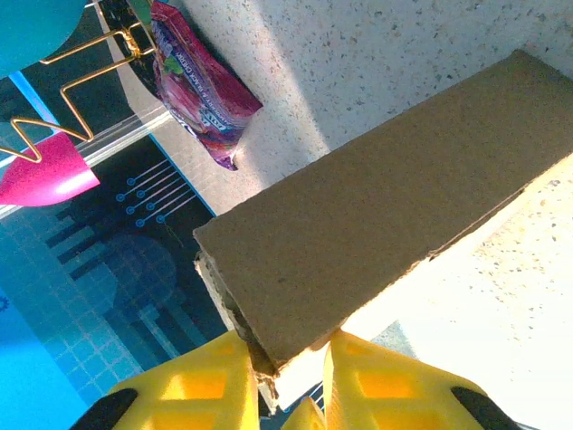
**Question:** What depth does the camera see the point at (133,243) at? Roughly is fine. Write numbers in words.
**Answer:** Seventy-six centimetres

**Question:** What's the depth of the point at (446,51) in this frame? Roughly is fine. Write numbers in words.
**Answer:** Fifteen centimetres

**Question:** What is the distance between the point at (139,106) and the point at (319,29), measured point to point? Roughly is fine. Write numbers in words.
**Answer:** Fifty-nine centimetres

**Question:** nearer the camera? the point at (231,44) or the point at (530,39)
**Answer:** The point at (530,39)

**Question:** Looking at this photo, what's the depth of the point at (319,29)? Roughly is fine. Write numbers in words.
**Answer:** Twenty centimetres

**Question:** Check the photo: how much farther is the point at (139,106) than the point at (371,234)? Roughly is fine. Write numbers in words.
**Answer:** Fifty-nine centimetres

